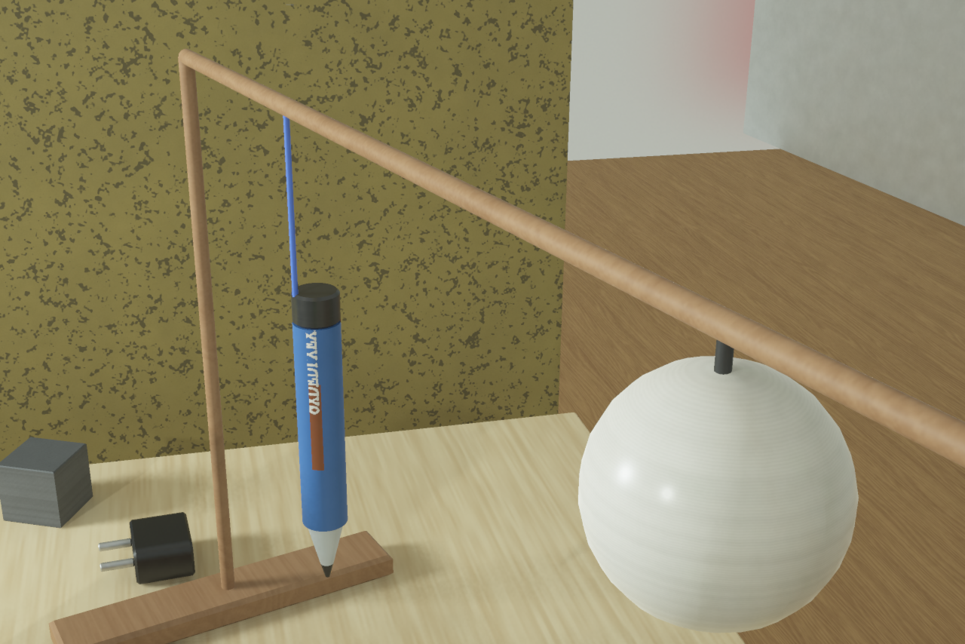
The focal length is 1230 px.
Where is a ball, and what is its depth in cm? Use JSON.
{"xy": [718, 495], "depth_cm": 22.0}
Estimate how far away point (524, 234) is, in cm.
28.5
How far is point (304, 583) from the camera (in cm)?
59.1
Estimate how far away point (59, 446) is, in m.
0.67
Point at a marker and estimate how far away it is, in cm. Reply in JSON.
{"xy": [320, 415], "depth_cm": 44.6}
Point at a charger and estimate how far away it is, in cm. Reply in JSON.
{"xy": [155, 549], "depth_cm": 60.1}
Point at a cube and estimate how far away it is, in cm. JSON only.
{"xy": [44, 482], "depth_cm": 64.4}
